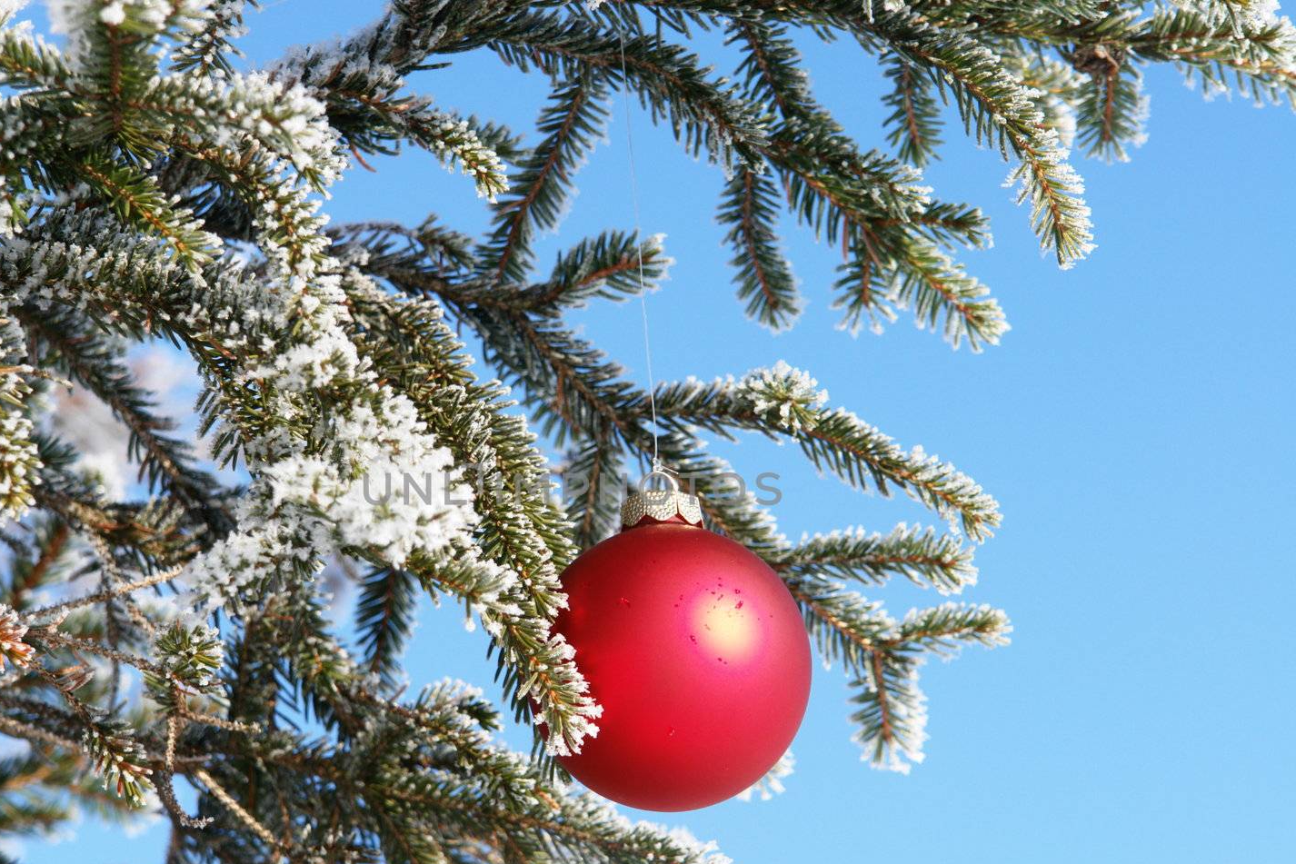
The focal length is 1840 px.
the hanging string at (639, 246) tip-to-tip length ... 11 centimetres.
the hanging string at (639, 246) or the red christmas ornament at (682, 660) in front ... The red christmas ornament.
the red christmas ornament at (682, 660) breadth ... 7 centimetres.
